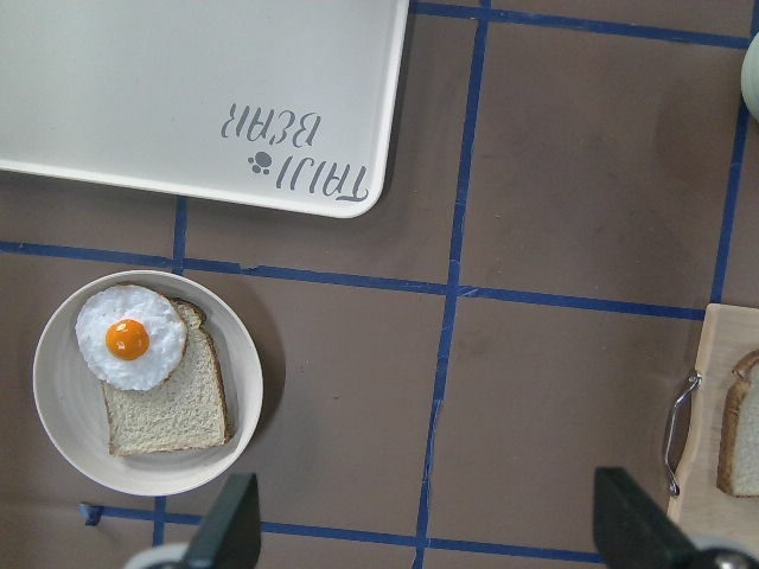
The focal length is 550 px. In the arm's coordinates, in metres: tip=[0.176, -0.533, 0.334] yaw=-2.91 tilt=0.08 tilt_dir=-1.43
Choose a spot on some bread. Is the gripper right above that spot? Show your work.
Bread: at (739, 445)
Going straight down, the gripper lands at: (394, 336)
Error right in the picture ≈ 0.299 m
Error up in the picture ≈ -0.100 m
Picture right, in the arm's axes = (cos(yaw), sin(yaw)) = (cos(-2.91), sin(-2.91)) = (-0.973, -0.230)
Picture up, in the arm's axes = (-sin(yaw), cos(yaw)) = (0.230, -0.973)
Move = error right × picture right + error up × picture up = 0.299 × (-0.973, -0.230) + (-0.100) × (0.230, -0.973) = (-0.314, 0.029) m
Target = tip + move = (0.176, -0.533) + (-0.314, 0.029) = (-0.138, -0.504) m
Distance to move = √((-0.314)² + 0.029²) = 0.315 m
Lined up (within 0.02 m)? 0.315 ≥ 0.02, so no
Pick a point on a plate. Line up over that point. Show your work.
Plate: at (69, 402)
Going straight down, the gripper lands at: (394, 336)
Error right in the picture ≈ -0.289 m
Error up in the picture ≈ -0.050 m
Picture right, in the arm's axes = (cos(yaw), sin(yaw)) = (cos(-2.91), sin(-2.91)) = (-0.973, -0.230)
Picture up, in the arm's axes = (-sin(yaw), cos(yaw)) = (0.230, -0.973)
Move = error right × picture right + error up × picture up = -0.289 × (-0.973, -0.230) + (-0.050) × (0.230, -0.973) = (0.270, 0.115) m
Target = tip + move = (0.176, -0.533) + (0.270, 0.115) = (0.446, -0.418) m
Distance to move = √(0.270² + 0.115²) = 0.293 m
Already lined up (within 0.02 m)? 0.293 ≥ 0.02, so no
